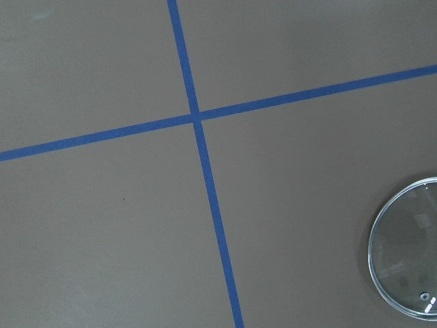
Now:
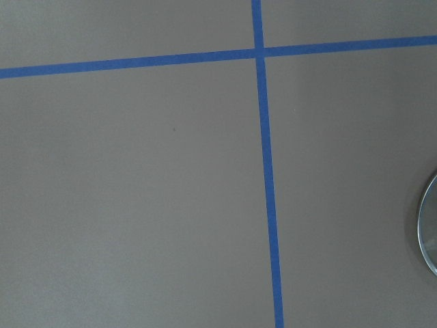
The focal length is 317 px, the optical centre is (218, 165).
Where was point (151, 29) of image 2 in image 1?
[90, 109]
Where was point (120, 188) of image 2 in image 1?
[80, 260]
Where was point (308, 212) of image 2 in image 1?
[263, 260]
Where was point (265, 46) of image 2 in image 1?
[200, 110]
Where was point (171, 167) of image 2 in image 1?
[126, 234]
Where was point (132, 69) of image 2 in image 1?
[77, 148]
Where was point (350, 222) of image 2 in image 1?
[304, 263]
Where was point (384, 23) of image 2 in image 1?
[309, 74]
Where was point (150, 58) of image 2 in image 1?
[93, 135]
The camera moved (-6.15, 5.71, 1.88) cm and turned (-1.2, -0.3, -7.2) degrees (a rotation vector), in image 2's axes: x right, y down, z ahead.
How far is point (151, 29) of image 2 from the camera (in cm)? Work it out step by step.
Same point in image 1: (90, 109)
Lens distortion: small
Corrected for the turn = (90, 109) rotated by (1.2, 0.3, 7.2) degrees = (100, 87)
Parallax in y = 87 - 29 = 58 px
Pixels from centre = 87 - 165 = -78 px
Depth = (focal length · move down - pixels from centre · move ahead) / parallax = (317 · 5.71 - (-78) · 1.88) / 58 = (1810.07 - (-146.64)) / 58 = 1956.71 / 58 = 33.7 cm
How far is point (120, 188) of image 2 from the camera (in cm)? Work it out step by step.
Same point in image 1: (80, 260)
Lens distortion: small
Corrected for the turn = (80, 260) rotated by (1.2, 0.3, 7.2) degrees = (72, 235)
Parallax in x = 72 - 120 = -48 px
Pixels from centre = 72 - 218 = -146 px
Depth = (focal length · move right - pixels from centre · move ahead) / parallax = (317 · (-6.15) - (-146) · 1.88) / (-48) = (-1949.55 - (-274.48)) / (-48) = -1675.07 / (-48) = 34.9 cm
